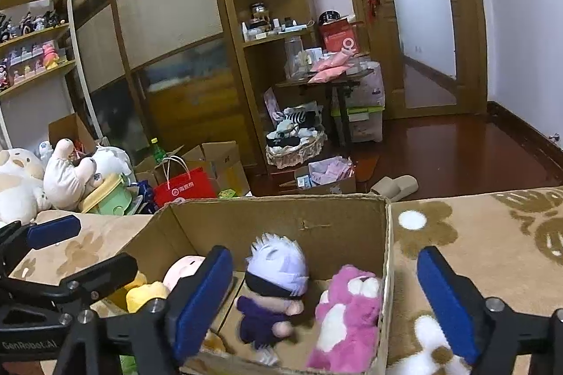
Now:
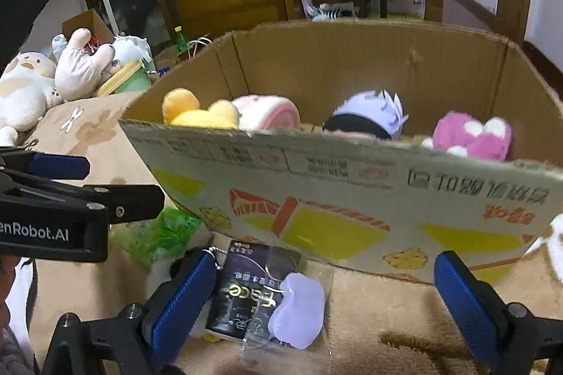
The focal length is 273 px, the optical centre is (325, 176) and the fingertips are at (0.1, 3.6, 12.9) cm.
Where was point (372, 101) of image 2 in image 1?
[272, 262]
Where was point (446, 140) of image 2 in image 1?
[334, 298]
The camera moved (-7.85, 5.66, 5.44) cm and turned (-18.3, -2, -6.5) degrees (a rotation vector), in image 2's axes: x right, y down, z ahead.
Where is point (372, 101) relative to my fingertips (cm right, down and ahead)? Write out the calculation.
Same point in image 1: (272, 262)
Lens distortion: small
Corrected for the turn = (272, 262) rotated by (18.3, 2, 6.5) degrees = (280, 166)
Parallax in x = 280 - 372 = -92 px
Pixels from centre = 280 - 325 = -45 px
Depth = (focal length · move right - pixels from centre · move ahead) / parallax = (273 · (-7.85) - (-45) · 5.44) / (-92) = (-2143.05 - (-244.8)) / (-92) = -1898.25 / (-92) = 20.6 cm
Right of the camera ≈ 3.7 cm
Down from the camera ≈ -5.9 cm
From the fingertips = (right, down, depth) - fingertips = (3.7, -5.9, 20.6) - (0.1, 3.6, 12.9) = (3.6, -9.5, 7.7) cm
Would closing now pinch that exact spot? no
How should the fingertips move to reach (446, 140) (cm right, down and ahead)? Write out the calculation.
Same point in image 1: (334, 298)
Lens distortion: too large to triangulate
Depth ≈ 18.1 cm
Right of the camera ≈ 8.7 cm
Down from the camera ≈ -2.6 cm
From the fingertips = (right, down, depth) - fingertips = (8.7, -2.6, 18.1) - (0.1, 3.6, 12.9) = (8.6, -6.2, 5.2) cm
Would closing now pinch that exact spot? no
